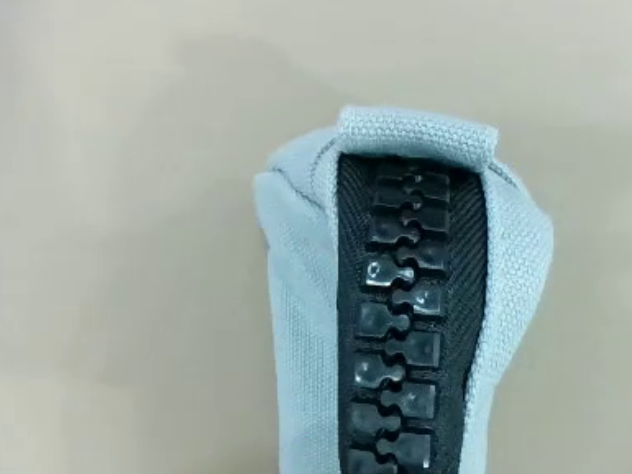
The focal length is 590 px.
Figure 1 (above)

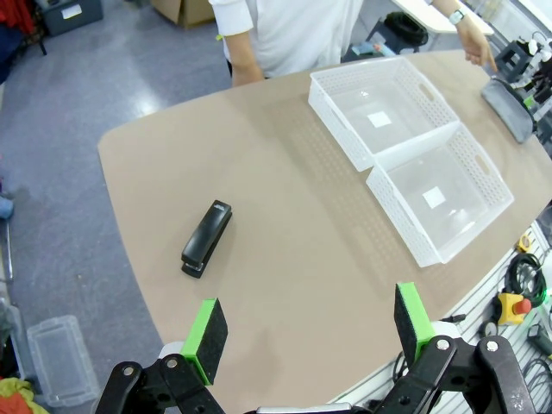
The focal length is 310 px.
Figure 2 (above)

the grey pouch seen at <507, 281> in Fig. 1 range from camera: 10.3cm
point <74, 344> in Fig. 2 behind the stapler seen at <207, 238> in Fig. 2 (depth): 67.2cm
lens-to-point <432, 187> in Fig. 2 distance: 60.1cm
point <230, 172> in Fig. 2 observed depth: 54.3cm
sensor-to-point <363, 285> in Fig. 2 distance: 49.7cm
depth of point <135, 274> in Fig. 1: 18.7cm
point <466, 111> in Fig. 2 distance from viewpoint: 73.6cm
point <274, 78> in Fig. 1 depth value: 17.5cm
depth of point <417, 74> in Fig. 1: 17.1cm
